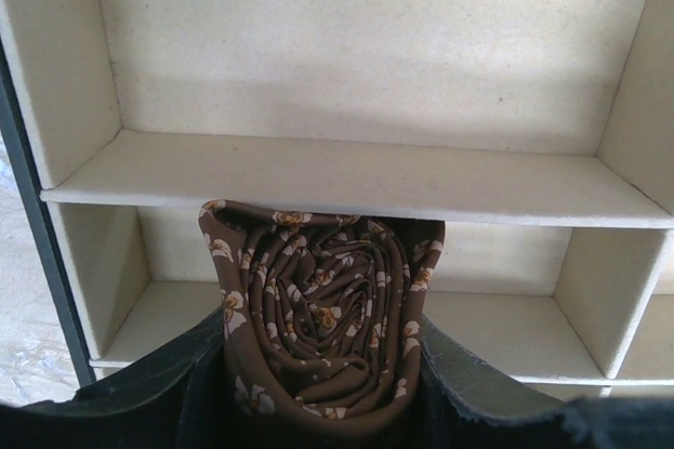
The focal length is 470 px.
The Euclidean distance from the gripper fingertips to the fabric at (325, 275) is 3.9 cm.
